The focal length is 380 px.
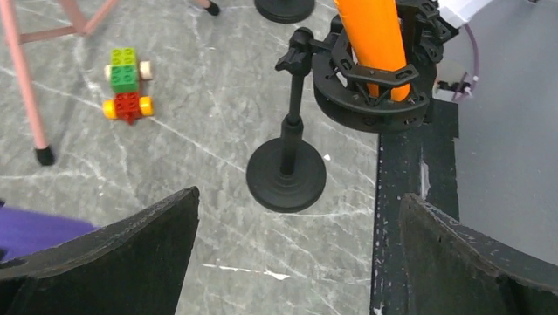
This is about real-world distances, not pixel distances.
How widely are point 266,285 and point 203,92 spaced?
0.989 ft

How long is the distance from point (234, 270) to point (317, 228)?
4.63 inches

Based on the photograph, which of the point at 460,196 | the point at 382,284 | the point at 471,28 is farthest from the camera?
the point at 471,28

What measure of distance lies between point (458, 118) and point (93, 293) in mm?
598

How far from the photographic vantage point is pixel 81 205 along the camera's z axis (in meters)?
0.50

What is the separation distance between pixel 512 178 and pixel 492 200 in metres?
0.05

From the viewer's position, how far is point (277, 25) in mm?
653

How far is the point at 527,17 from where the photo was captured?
27.03 inches

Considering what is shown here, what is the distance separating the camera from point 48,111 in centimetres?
56.5

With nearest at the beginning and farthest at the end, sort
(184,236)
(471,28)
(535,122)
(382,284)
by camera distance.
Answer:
(184,236) < (382,284) < (535,122) < (471,28)

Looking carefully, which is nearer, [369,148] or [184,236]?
[184,236]

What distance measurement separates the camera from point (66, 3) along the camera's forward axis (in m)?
0.54

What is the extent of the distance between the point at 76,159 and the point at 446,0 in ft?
1.73

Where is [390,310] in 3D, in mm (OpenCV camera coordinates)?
(138, 188, 452)

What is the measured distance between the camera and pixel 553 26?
26.72 inches

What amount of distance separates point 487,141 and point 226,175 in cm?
40.0

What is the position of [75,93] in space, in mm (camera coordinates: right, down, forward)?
(-297, -94, 579)

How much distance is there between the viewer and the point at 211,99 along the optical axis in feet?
1.91

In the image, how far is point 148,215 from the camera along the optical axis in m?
0.12

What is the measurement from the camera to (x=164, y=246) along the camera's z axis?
0.12 m

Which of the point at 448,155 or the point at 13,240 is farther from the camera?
the point at 448,155

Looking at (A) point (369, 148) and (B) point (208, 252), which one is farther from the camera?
(A) point (369, 148)

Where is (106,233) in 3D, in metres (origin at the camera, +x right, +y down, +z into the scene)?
(-0.045, 0.020, 0.102)
